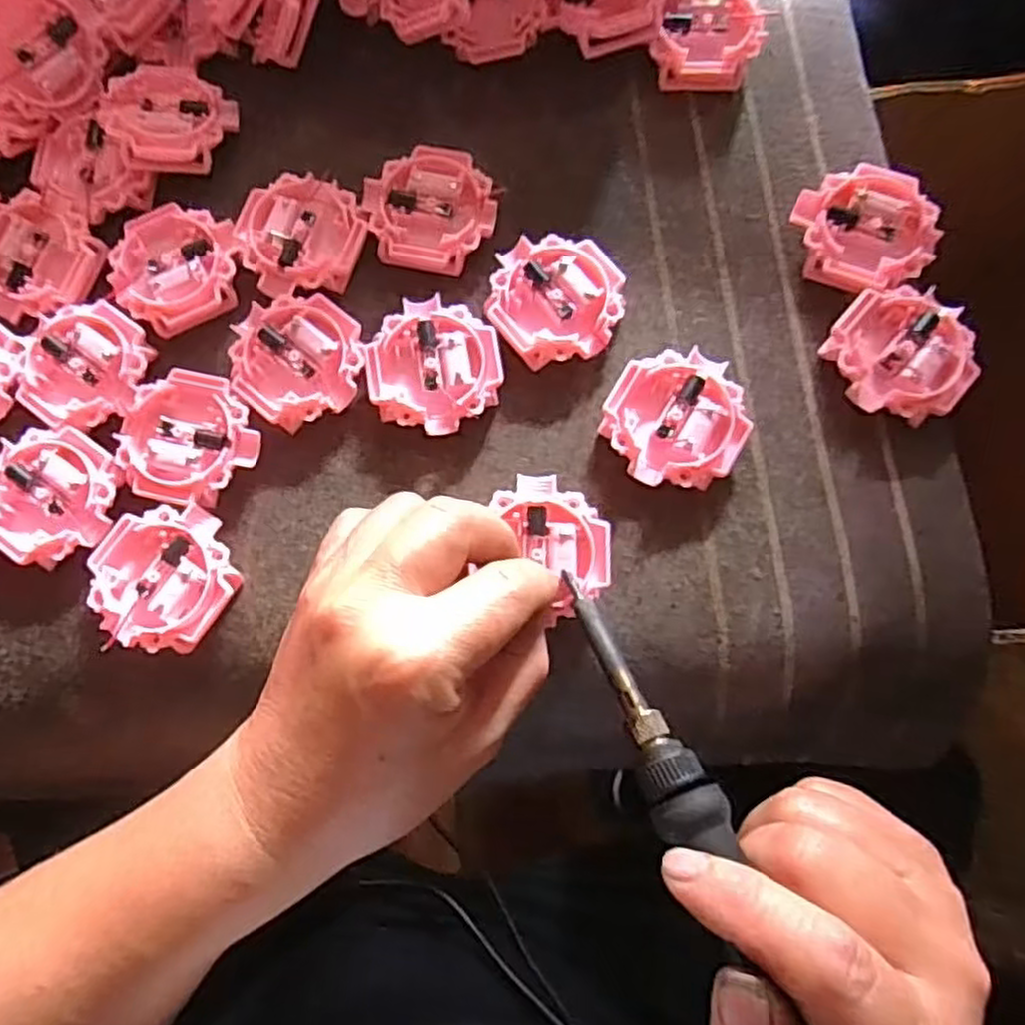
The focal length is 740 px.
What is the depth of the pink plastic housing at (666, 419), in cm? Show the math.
Endpoints: (598, 426), (753, 426)
Real size ≈ 6.0 cm
Size in pixels = 753 - 598 = 155 px
Depth = focal length * real size / size in pixels = 740 * 6.0 / 155 = 28.6 cm
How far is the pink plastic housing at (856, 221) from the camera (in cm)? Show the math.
Endpoints: (788, 220), (939, 219)
Real size ≈ 6.1 cm
Size in pixels = sqrt((939 - 788)^2 + (220 - 219)^2) = 151 px
Depth = focal length * real size / size in pixels = 740 * 6.1 / 151 = 29.9 cm
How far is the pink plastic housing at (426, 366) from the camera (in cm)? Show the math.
Endpoints: (436, 295), (436, 437)
Real size ≈ 5.6 cm
Size in pixels = 437 - 295 = 142 px
Depth = focal length * real size / size in pixels = 740 * 5.6 / 142 = 29.2 cm
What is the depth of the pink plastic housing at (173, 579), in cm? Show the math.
Endpoints: (89, 582), (242, 581)
Real size ≈ 5.8 cm
Size in pixels = sqrt((242 - 89)^2 + (582 - 581)^2) = 153 px
Depth = focal length * real size / size in pixels = 740 * 5.8 / 153 = 28.1 cm
